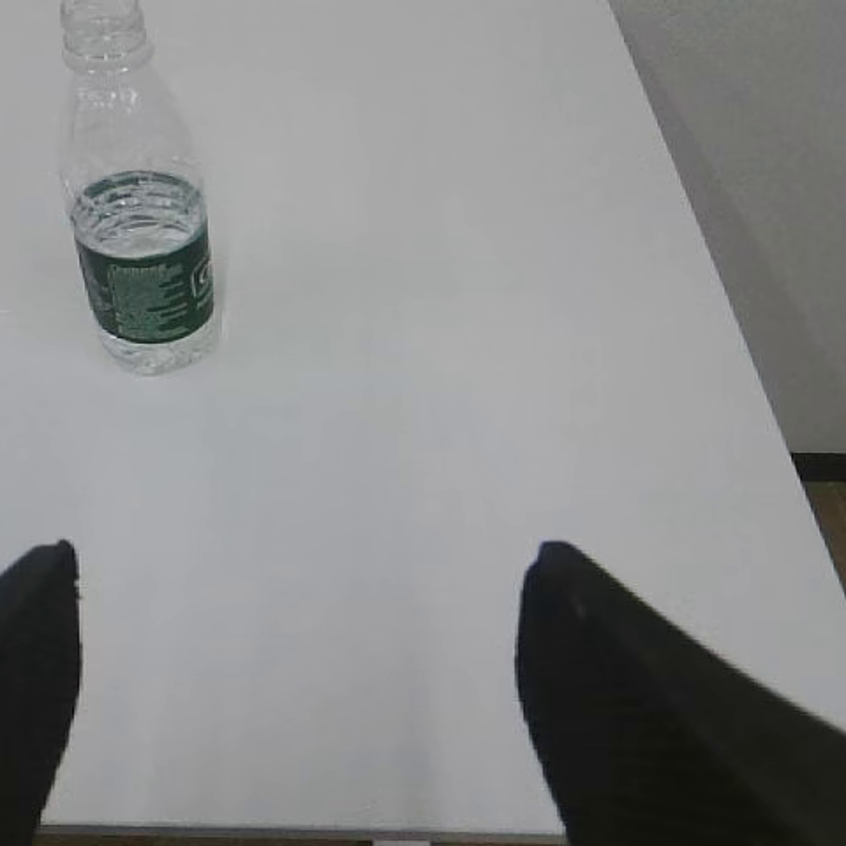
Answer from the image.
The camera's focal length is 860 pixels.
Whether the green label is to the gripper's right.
no
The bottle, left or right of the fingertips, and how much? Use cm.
6.1 left
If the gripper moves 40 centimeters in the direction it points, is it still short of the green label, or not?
no
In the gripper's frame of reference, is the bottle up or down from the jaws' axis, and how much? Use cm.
1.0 up
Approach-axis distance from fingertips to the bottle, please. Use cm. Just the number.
25.5
